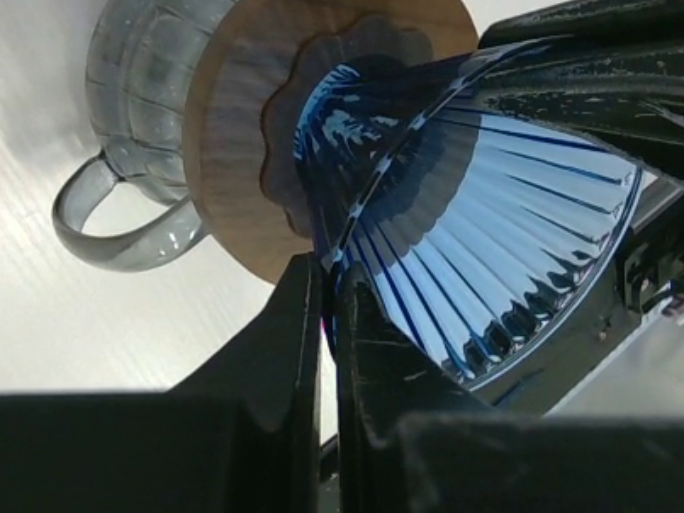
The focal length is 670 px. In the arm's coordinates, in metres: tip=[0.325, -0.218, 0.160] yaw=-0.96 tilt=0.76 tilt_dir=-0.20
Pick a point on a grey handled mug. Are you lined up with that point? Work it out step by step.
Grey handled mug: pixel (158, 21)
Where the gripper would land if lowered vertically: (254, 225)
Offset right in the picture ~ 0.007 m (measured parallel to the ground, though from here the point appears left of the landing spot)
Offset up in the picture ~ 0.045 m
Picture right, in the arm's axes = (cos(yaw), sin(yaw)) = (cos(-0.96), sin(-0.96)) = (0.574, -0.819)
Picture up, in the arm's axes = (-sin(yaw), cos(yaw)) = (0.819, 0.574)
Move = offset right * picture right + offset up * picture up = 0.007 * (0.574, -0.819) + 0.045 * (0.819, 0.574) = (0.041, 0.020) m
New position = tip + move = (0.325, -0.218) + (0.041, 0.020) = (0.366, -0.198) m
Distance to move = sqrt(0.041**2 + 0.020**2) = 0.046 m
Lined up (within 0.02 m)? 0.046 >= 0.02, so no
